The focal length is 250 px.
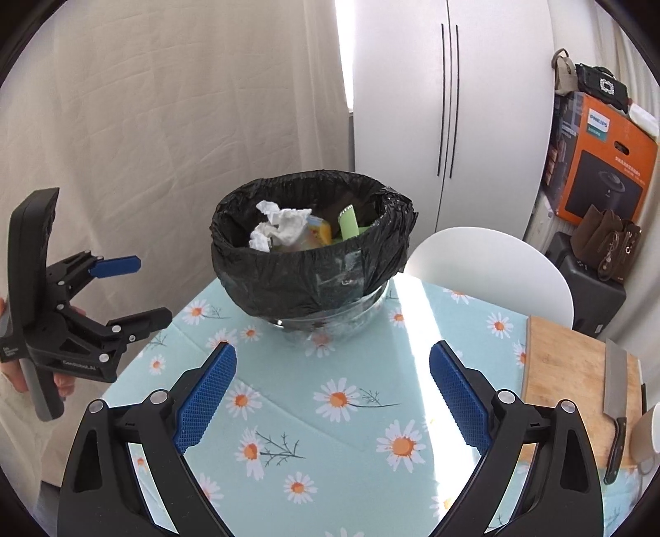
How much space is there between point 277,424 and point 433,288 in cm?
34.0

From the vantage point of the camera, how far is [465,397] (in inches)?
2.94

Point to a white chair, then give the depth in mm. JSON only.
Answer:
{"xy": [490, 268], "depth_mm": 438}

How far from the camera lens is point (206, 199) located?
2.073 feet

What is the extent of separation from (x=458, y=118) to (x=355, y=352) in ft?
3.67

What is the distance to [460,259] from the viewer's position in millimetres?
466

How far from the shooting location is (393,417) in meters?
0.27

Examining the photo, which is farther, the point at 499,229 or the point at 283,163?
the point at 499,229

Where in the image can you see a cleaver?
(615, 396)

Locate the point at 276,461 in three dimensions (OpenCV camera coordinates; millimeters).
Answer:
(-63, 225, 240)

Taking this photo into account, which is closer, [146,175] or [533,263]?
[533,263]

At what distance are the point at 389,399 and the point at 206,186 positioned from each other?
66.4 cm

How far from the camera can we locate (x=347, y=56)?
92.1cm

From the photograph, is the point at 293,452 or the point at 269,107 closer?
the point at 293,452

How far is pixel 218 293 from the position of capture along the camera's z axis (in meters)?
0.46

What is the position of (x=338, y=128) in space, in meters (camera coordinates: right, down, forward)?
(0.048, -0.709, 1.090)

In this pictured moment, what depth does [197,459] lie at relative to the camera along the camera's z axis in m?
0.23

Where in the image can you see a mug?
(652, 438)

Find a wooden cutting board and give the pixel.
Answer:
(573, 372)

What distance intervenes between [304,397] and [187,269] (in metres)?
0.53

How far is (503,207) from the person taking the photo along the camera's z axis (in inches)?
40.07
